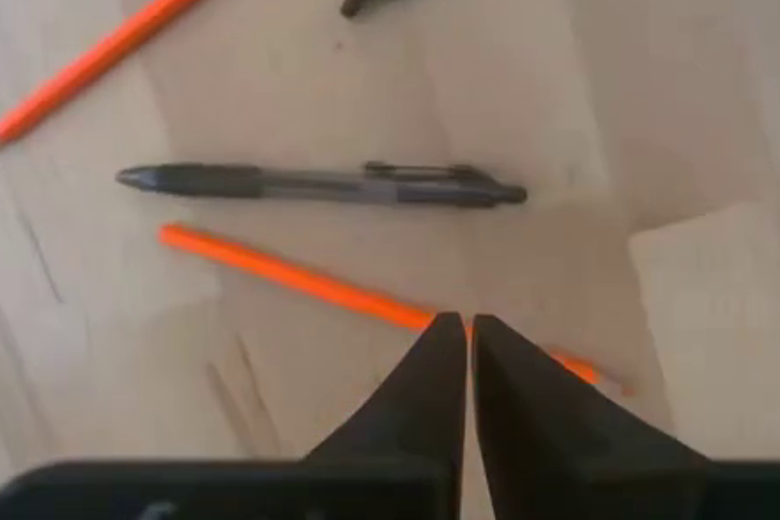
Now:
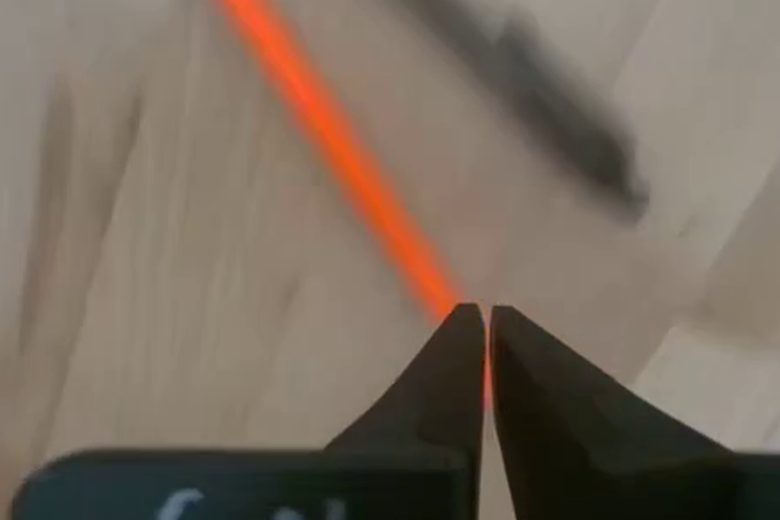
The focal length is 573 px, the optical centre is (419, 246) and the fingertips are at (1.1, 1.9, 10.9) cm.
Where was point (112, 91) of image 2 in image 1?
[224, 345]
